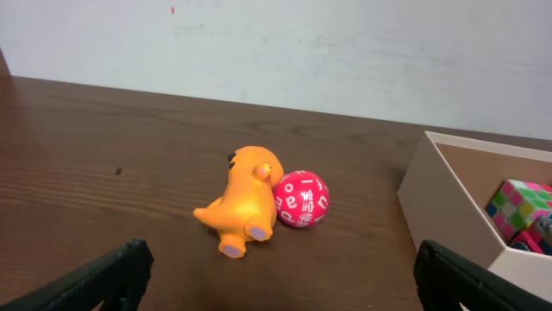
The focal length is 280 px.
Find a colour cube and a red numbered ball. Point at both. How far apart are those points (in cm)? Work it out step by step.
Colour cube: at (520, 203), depth: about 33.3 cm
Red numbered ball: at (302, 193), depth: about 29.2 cm
Difference in the image plane: about 26.6 cm
Depth difference = 33.3 - 29.2 = 4.1 cm
Distance = sqrt(difference in the image plane^2 + depth difference^2) = sqrt(26.6^2 + 4.1^2) = 26.9 cm
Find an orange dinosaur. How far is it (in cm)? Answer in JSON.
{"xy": [240, 214], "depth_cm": 25.4}
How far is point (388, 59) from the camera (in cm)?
55.2
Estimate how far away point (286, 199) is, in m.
0.295
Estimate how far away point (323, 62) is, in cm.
55.8
